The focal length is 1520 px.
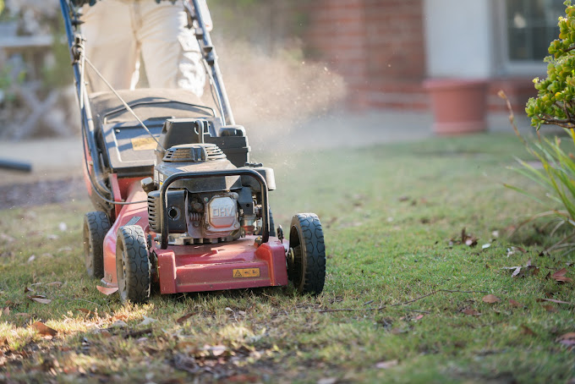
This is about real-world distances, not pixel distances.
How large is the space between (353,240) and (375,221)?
1.19 m

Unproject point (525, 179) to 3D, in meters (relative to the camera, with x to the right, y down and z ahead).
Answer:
(2.05, -0.11, 13.09)

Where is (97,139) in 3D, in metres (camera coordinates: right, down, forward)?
(-1.12, -0.31, 8.98)

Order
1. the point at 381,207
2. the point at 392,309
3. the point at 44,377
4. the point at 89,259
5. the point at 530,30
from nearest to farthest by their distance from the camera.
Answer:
the point at 44,377
the point at 392,309
the point at 89,259
the point at 381,207
the point at 530,30

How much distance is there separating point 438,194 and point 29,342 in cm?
663

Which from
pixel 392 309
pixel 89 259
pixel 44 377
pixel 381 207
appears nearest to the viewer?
pixel 44 377

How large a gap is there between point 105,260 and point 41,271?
3.72 ft

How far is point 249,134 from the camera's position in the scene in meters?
17.7

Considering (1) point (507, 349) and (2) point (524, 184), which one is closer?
(1) point (507, 349)

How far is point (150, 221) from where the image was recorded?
23.1 ft

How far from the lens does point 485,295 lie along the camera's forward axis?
6816 mm

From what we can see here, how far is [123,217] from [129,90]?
4.71ft

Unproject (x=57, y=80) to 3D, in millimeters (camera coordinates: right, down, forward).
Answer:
(-3736, -1803, 24687)

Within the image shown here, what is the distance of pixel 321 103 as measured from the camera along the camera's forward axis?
2444 centimetres

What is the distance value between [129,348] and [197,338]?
10.8 inches

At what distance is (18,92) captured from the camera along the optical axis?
24.0 meters

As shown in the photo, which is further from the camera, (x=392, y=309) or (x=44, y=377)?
(x=392, y=309)

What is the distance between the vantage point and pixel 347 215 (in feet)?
37.2

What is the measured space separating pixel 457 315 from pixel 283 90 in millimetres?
13184

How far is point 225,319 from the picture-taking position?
6418mm

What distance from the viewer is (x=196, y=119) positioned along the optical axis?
783 centimetres

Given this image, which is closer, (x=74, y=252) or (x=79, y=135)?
(x=74, y=252)

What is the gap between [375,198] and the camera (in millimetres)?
12586
